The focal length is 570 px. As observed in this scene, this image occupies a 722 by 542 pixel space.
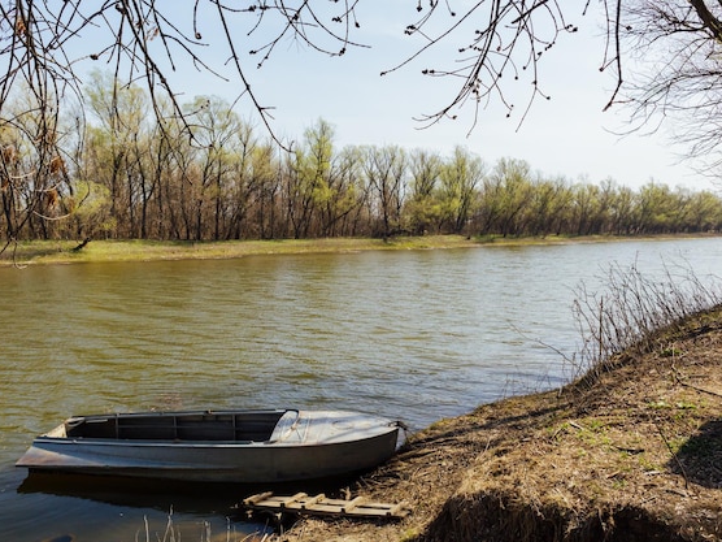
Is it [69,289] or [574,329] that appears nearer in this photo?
[574,329]

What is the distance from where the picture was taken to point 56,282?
29.7 metres

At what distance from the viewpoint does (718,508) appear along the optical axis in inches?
163

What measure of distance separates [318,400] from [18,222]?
1017cm

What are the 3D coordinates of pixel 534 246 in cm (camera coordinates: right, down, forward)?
(2164, -309, 7171)

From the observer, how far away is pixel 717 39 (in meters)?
8.62

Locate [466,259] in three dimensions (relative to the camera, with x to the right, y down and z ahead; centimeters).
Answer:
(911, -101, 4939)

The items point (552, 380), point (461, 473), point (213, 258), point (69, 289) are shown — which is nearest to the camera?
point (461, 473)

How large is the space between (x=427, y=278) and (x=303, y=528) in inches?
1109

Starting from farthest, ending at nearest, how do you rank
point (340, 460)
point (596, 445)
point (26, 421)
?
point (26, 421) → point (340, 460) → point (596, 445)

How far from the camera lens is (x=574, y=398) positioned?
865 cm

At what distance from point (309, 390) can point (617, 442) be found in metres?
7.89

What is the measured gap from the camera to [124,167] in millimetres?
48990

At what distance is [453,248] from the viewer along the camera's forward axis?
212ft

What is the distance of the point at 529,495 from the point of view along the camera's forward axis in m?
4.77

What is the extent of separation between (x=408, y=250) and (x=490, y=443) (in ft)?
179

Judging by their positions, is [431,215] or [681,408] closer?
[681,408]

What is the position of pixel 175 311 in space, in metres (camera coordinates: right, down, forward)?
(-7.32, 1.59, 22.40)

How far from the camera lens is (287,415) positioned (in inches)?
363

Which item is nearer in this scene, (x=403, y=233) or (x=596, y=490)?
(x=596, y=490)

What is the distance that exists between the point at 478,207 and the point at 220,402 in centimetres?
7081

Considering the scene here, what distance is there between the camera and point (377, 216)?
7187 centimetres

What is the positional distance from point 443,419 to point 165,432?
481 cm
